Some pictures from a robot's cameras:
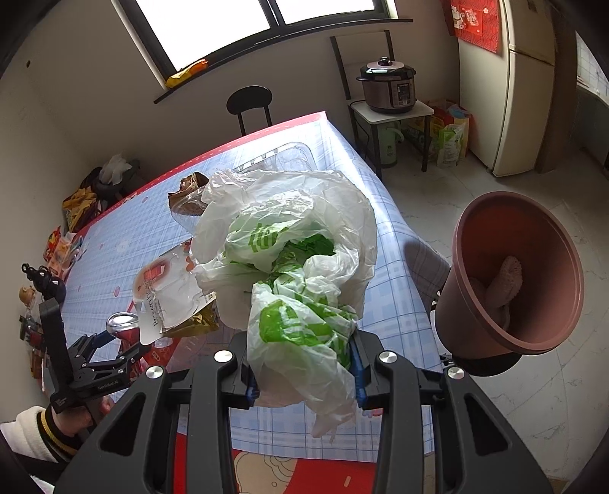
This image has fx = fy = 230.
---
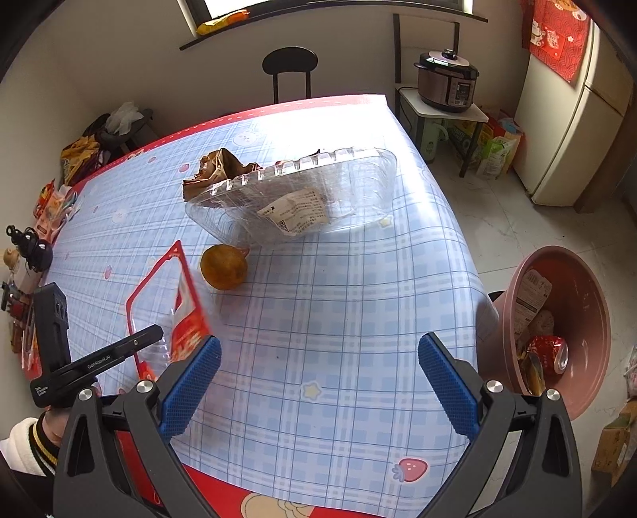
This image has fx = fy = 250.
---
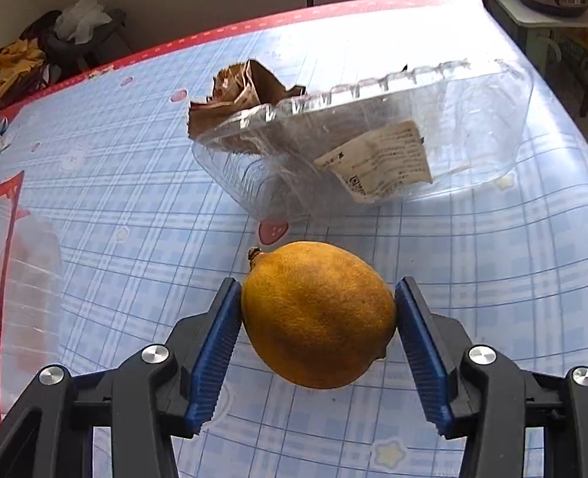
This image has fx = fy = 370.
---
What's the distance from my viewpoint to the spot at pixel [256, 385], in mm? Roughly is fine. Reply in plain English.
Depth: 223 millimeters.

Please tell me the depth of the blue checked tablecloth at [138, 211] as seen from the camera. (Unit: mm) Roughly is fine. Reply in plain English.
Looks like 348 millimeters.

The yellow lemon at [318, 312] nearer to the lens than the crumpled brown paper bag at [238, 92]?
Yes

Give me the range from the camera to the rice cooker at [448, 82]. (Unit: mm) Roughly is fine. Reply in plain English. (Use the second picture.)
It's about 687 millimeters away.

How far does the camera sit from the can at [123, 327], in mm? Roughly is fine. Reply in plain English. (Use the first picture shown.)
219 millimeters, roughly.

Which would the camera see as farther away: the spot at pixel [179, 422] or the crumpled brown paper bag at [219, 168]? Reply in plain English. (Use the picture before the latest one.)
Looks like the crumpled brown paper bag at [219, 168].

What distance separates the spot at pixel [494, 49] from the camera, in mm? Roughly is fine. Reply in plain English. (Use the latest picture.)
Approximately 298 millimeters.

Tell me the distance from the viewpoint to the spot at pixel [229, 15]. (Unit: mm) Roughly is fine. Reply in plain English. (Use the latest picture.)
I'd estimate 1224 millimeters.

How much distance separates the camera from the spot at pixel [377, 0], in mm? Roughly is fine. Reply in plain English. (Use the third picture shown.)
It's about 428 millimeters away.

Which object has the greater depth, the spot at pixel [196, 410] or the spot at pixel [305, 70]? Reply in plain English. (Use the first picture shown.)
It's the spot at pixel [305, 70].

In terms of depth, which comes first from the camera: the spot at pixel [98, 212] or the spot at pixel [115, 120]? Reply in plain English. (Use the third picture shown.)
It's the spot at pixel [98, 212].

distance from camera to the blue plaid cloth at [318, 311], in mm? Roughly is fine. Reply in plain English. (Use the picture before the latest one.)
The camera is 241 millimeters from the blue plaid cloth at [318, 311].

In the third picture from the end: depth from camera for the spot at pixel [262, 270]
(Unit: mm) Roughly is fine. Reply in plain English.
The depth is 113 millimeters.

